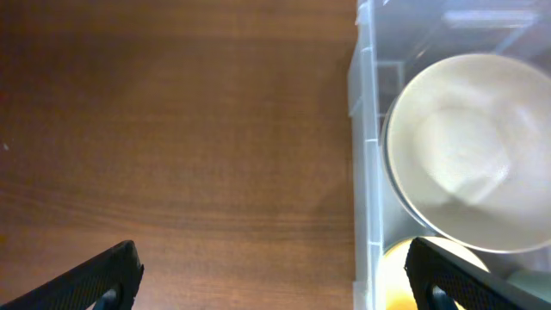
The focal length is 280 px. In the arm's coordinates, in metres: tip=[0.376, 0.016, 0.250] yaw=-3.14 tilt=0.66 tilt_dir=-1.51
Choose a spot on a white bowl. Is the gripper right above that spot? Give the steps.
White bowl: pixel (467, 140)
Spot straight below the gripper: (284, 224)
Error right in the image ~ 0.221 m
Error up in the image ~ 0.102 m
Image right, in the arm's axes = (cos(yaw), sin(yaw)) = (cos(-3.14), sin(-3.14)) = (-1.000, -0.002)
Image up, in the arm's axes = (-sin(yaw), cos(yaw)) = (0.002, -1.000)
Move = error right * image right + error up * image up = 0.221 * (-1.000, -0.002) + 0.102 * (0.002, -1.000) = (-0.221, -0.102) m
Goal = tip + move = (0.376, 0.016) + (-0.221, -0.102) = (0.155, -0.086) m
Length of the move = sqrt((-0.221)**2 + (-0.102)**2) = 0.243 m
Lined up (within 0.02 m)? 0.243 >= 0.02, so no
